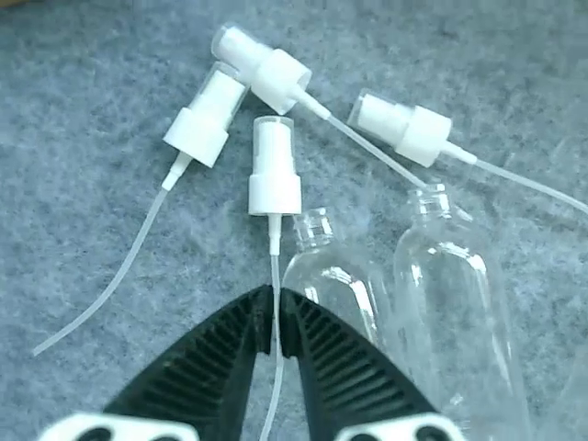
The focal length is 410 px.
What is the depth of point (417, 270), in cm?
19.0
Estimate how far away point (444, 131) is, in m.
0.17
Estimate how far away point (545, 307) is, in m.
0.19
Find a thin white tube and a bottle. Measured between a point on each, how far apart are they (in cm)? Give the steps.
Thin white tube: at (482, 164), depth ≈ 19.5 cm
Bottle: at (456, 339), depth ≈ 18.9 cm
Offset across the image ≈ 8.2 cm
Depth offset = 19.5 − 18.9 = 0.6 cm
Distance = √(offset across the image² + depth offset²) = √(8.2² + 0.6²) = 8.2 cm
